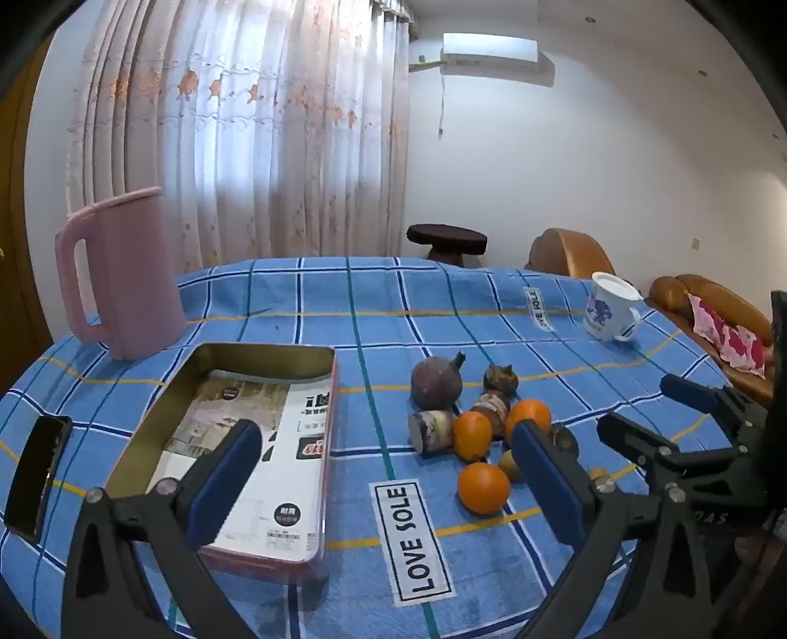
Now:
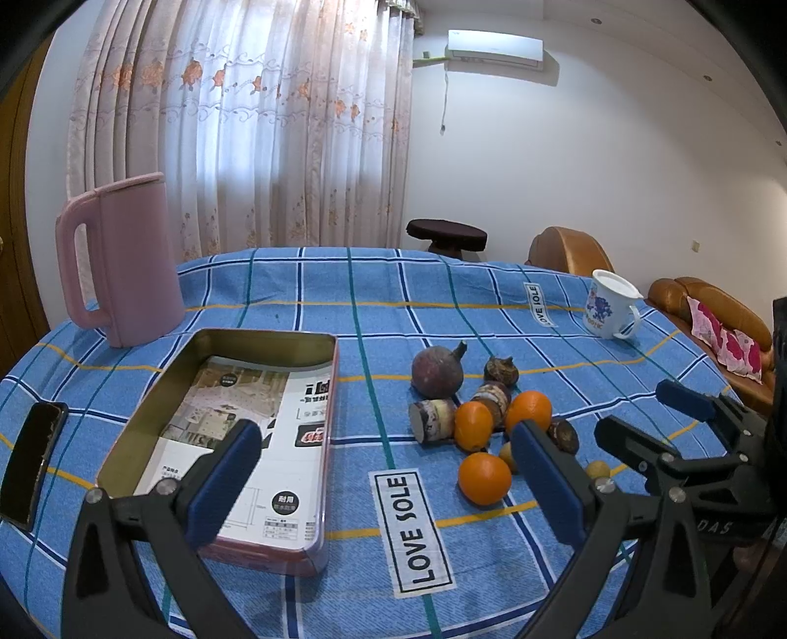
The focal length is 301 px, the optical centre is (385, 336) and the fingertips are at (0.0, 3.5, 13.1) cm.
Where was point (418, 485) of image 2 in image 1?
[418, 495]
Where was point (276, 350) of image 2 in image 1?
[277, 363]
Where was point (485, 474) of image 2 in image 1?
[484, 484]
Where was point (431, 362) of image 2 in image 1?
[430, 372]
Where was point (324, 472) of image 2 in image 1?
[324, 483]
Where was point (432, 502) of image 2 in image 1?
[431, 512]
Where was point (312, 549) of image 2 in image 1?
[313, 559]
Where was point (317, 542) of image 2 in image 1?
[317, 552]
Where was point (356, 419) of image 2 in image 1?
[356, 430]
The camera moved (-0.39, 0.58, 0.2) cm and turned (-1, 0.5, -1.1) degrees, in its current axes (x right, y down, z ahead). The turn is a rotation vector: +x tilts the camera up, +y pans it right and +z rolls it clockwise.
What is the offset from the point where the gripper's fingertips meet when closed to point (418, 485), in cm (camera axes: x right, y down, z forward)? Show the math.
In image 1: (418, 495)
Lens distortion: too large to triangulate
Depth by eye ≈ 19.5 cm
Right of the camera ≈ 2.4 cm
Down from the camera ≈ 10.6 cm
Offset = (right, down, depth) - fingertips = (2.4, 10.6, 19.5) - (0.0, 3.5, 13.1) = (2.4, 7.1, 6.4) cm
Between the fingers? no
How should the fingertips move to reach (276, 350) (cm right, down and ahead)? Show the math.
In image 1: (277, 363)
Lens distortion: small
Corrected for the turn = (277, 363) rotated by (1, -0.5, 1.1) degrees = (274, 356)
Disparity in y = 356 - 350 = 6 px, too small to triangulate
Depth by eye ≈ 28.1 cm
Right of the camera ≈ -10.6 cm
Down from the camera ≈ 1.4 cm
Offset = (right, down, depth) - fingertips = (-10.6, 1.4, 28.1) - (0.0, 3.5, 13.1) = (-10.6, -2.1, 15.0) cm
Between the fingers? no
